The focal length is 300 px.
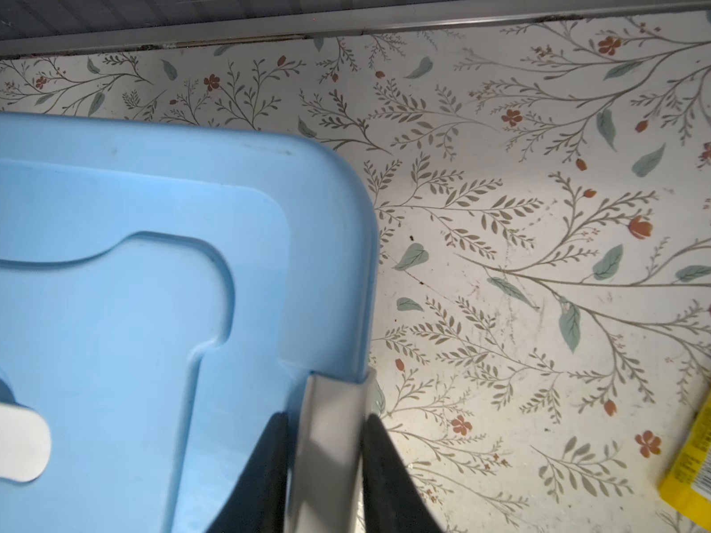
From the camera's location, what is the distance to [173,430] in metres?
0.097

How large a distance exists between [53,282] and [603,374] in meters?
0.342

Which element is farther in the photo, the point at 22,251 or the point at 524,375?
the point at 524,375

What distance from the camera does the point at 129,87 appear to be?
0.316 metres

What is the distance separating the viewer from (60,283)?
10.4 centimetres

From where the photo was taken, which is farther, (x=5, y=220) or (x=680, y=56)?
(x=680, y=56)

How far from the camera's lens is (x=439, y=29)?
0.945 feet

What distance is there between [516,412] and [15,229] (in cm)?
32.2

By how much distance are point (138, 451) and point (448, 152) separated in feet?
0.928

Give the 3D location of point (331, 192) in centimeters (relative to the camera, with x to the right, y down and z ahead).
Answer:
(-0.8, -2.2, 9.3)

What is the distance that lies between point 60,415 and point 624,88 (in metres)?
0.412

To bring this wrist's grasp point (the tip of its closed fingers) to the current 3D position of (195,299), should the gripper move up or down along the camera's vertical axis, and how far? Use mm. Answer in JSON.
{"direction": "up", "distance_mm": 38}

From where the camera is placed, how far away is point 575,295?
0.835 feet

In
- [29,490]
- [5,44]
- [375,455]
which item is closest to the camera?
[375,455]

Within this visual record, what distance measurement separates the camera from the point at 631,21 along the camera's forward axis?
10.64 inches

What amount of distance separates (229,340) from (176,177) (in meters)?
0.057

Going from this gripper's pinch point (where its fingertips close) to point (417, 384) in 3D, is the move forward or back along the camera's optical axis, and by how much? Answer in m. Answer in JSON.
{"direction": "forward", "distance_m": 0.163}

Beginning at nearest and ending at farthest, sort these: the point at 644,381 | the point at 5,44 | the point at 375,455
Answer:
1. the point at 375,455
2. the point at 644,381
3. the point at 5,44

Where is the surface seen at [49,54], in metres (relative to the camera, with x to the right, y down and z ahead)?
(-0.403, -0.262, 0.348)

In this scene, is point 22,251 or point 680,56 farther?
point 680,56

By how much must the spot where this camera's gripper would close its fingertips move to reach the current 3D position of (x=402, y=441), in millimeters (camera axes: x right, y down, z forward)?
(48, 88, 163)

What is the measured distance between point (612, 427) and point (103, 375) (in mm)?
324

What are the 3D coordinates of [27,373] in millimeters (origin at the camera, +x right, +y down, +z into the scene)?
(-125, 38, 102)

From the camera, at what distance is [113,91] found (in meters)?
0.317

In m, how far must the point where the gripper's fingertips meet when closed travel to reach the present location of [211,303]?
0.053

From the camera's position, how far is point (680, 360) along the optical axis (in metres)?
0.245

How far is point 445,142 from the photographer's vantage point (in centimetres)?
27.5
